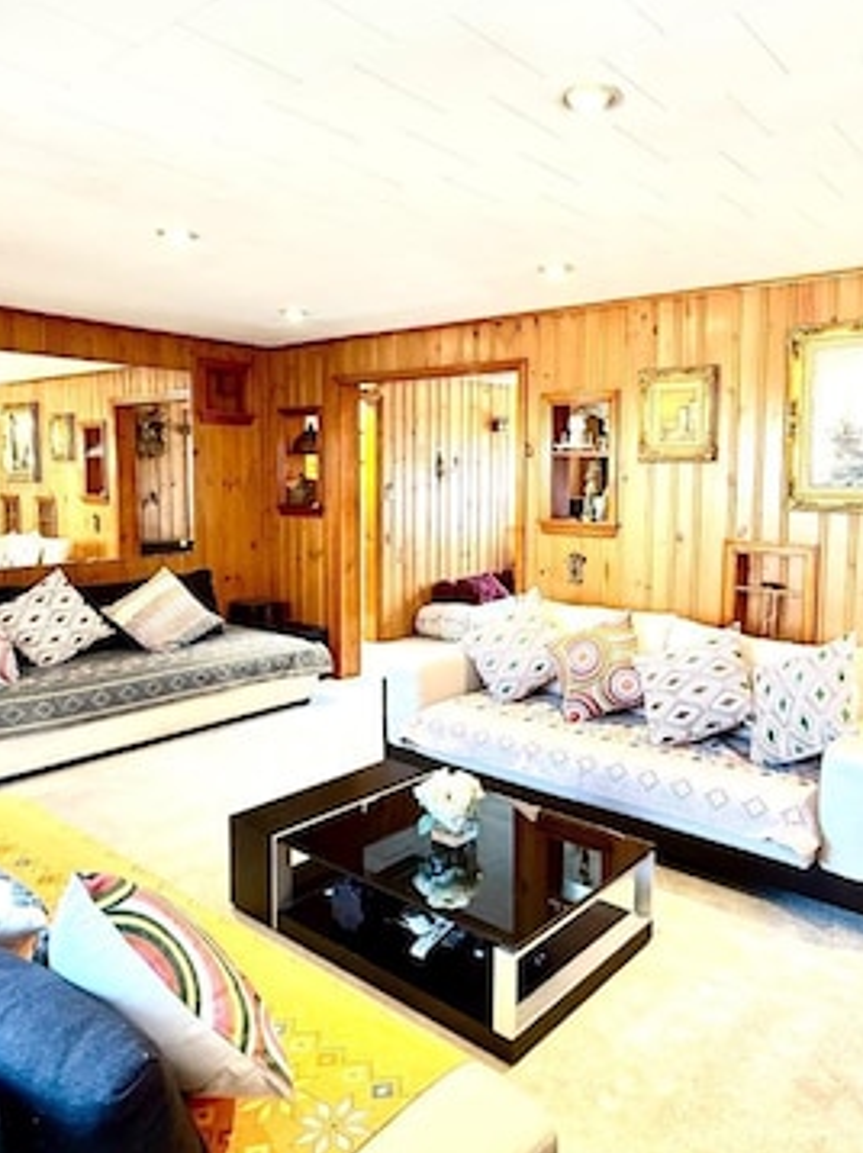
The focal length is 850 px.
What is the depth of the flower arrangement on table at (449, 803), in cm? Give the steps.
Edges: (449, 769), (449, 847)
Real size ~ 23.2 cm
Size in the image = 847 - 769 = 78 px
Distance from the camera = focal length * real size / size in the image = 850 * 23.2 / 78 = 252.8 cm
